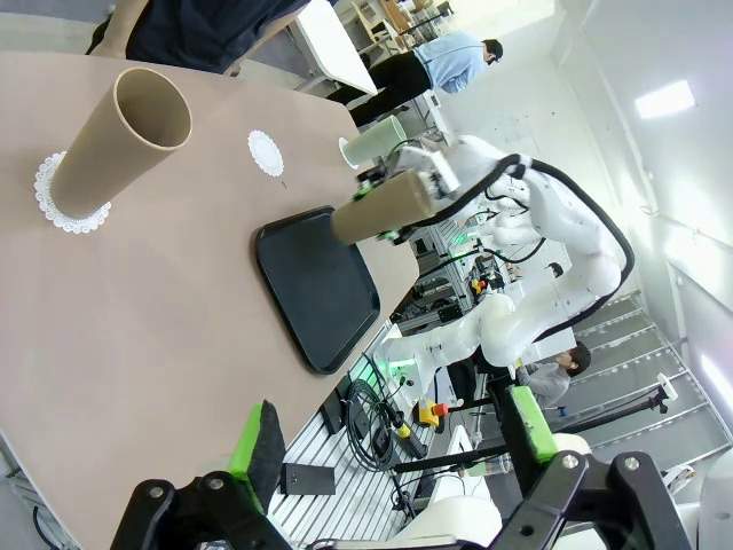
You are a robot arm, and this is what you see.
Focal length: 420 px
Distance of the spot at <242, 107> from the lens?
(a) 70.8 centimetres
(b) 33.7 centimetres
(a) 70.8 centimetres
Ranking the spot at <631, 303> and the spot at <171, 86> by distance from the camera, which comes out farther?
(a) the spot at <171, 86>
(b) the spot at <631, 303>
(b) the spot at <631, 303>
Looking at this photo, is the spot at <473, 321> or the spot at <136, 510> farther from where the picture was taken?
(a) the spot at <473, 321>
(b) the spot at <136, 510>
(a) the spot at <473, 321>
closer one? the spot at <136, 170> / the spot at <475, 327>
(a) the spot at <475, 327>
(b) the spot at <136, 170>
(b) the spot at <136, 170>
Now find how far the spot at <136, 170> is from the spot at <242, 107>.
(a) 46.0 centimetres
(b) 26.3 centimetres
(a) 46.0 centimetres
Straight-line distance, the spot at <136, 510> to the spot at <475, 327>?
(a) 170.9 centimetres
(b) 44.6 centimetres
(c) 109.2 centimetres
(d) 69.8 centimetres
(c) 109.2 centimetres
